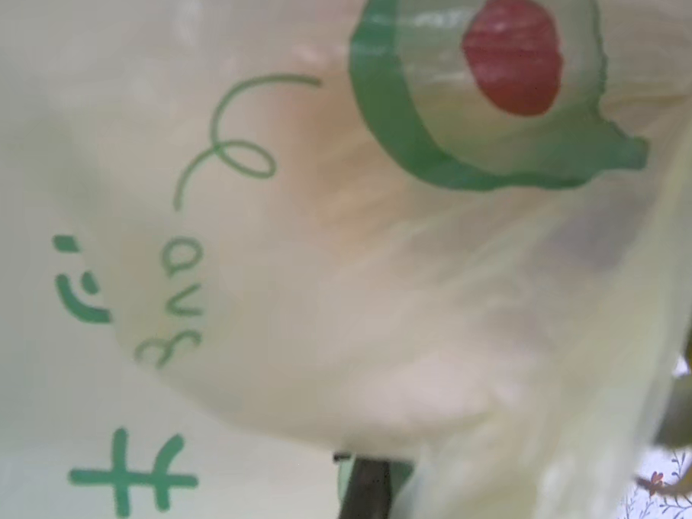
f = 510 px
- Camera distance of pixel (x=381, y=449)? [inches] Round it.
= 4
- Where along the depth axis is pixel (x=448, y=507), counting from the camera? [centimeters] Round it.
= 10
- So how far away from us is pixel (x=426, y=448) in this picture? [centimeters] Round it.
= 12
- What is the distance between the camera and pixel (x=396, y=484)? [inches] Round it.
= 3
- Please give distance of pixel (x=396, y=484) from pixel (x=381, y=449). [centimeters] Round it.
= 1
